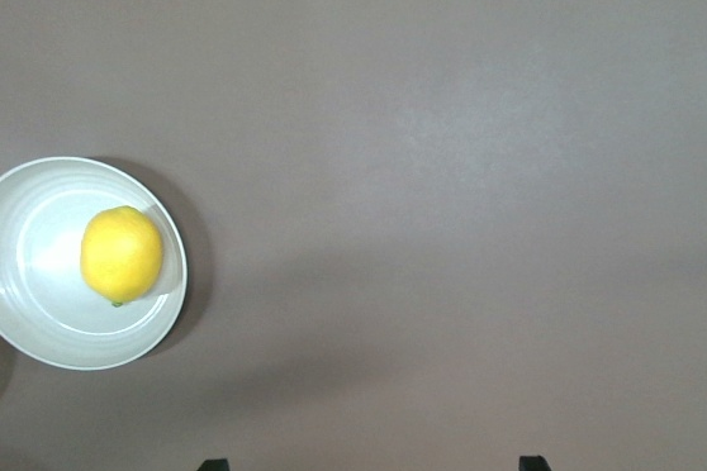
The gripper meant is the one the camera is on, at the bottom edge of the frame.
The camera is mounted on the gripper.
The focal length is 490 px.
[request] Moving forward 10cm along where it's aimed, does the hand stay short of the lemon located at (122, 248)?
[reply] Yes
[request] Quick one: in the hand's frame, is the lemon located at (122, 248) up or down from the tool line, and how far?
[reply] Up: 6.2cm
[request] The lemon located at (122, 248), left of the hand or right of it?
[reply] Left
